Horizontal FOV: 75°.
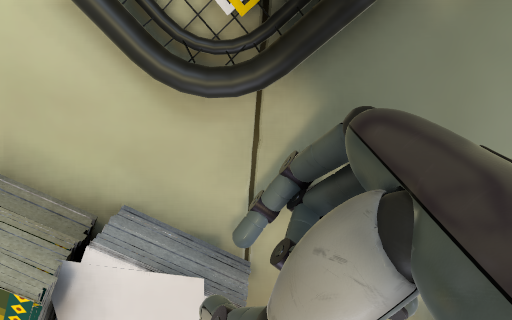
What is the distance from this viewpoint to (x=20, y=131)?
22.4 cm

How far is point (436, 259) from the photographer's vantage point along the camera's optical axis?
65 mm

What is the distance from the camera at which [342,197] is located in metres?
0.16

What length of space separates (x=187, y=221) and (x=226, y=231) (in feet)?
0.10

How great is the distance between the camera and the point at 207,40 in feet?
0.59

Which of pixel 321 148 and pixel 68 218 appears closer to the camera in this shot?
pixel 321 148

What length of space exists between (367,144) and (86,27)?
0.558 ft

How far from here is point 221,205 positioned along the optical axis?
23.9 cm

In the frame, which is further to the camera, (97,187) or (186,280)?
(97,187)

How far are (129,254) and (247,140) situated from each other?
10.3 cm

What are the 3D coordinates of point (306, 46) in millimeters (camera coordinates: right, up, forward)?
(24, 54, 158)

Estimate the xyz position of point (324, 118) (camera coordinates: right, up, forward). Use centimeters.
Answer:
(4.1, 2.5, 20.2)

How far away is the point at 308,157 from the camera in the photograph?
0.16 metres

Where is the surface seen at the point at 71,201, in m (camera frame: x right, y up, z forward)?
(-0.138, -0.031, 0.250)

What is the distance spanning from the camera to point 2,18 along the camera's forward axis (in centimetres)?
19.0

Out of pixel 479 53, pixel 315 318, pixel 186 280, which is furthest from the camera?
pixel 186 280

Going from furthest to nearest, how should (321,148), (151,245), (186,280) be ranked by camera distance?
(151,245), (186,280), (321,148)

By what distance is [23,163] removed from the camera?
0.24 meters

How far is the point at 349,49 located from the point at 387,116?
0.09 metres

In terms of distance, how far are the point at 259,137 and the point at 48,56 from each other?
5.29 inches

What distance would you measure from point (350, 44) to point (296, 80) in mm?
34

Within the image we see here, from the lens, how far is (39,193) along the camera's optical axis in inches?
9.64

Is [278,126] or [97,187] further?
[97,187]
